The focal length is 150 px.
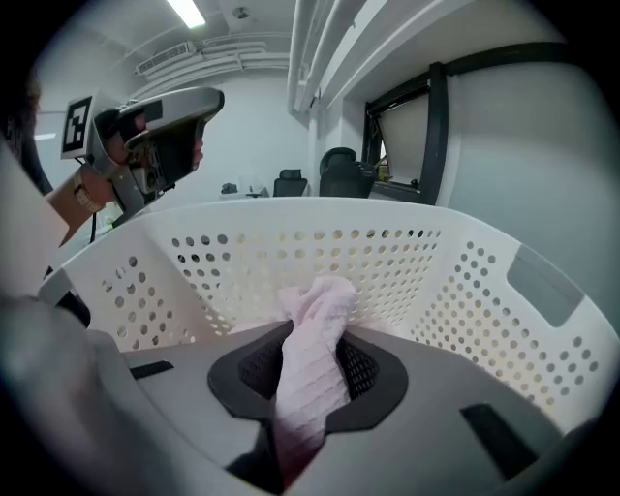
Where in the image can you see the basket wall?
(291,256)

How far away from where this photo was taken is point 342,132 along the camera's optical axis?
124.1 centimetres

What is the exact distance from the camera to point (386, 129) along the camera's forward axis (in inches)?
44.46

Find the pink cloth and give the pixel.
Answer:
(314, 353)

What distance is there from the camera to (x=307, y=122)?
1.938 m

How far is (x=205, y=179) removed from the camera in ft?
6.656

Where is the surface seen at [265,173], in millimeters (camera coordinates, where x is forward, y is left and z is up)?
(2226, 771, 1300)

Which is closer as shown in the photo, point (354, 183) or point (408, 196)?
point (354, 183)

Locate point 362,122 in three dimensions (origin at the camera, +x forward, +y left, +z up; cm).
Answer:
(119.7, -53.9, 136.0)

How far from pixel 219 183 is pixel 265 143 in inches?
40.51

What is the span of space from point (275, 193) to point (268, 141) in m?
0.912

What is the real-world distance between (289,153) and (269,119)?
25.60 inches

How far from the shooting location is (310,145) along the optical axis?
5.996ft

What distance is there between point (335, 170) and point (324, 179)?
0.223 feet

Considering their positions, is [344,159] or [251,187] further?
[251,187]

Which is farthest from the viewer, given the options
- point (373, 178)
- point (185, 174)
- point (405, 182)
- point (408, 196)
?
point (405, 182)

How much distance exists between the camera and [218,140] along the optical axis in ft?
5.855

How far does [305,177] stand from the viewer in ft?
7.056

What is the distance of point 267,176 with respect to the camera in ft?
7.400
